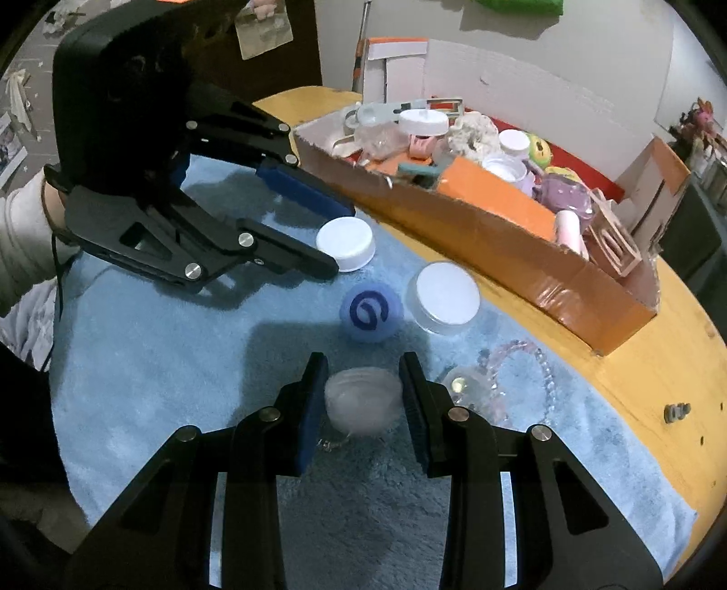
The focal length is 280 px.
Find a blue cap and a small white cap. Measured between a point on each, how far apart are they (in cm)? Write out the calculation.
Blue cap: pixel (372, 310), depth ≈ 13.9 cm
Small white cap: pixel (344, 238), depth ≈ 14.6 cm
Gap across the image ≈ 4.0 cm
Depth gap = 14.6 − 13.9 = 0.7 cm
Total distance = √(gap across the image² + depth gap²) = √(4.0² + 0.7²) = 4.1 cm
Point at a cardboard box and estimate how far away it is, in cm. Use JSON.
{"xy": [602, 310], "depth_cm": 10.7}
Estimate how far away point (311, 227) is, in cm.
18.8
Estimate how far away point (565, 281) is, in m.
0.115
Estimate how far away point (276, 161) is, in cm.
13.9
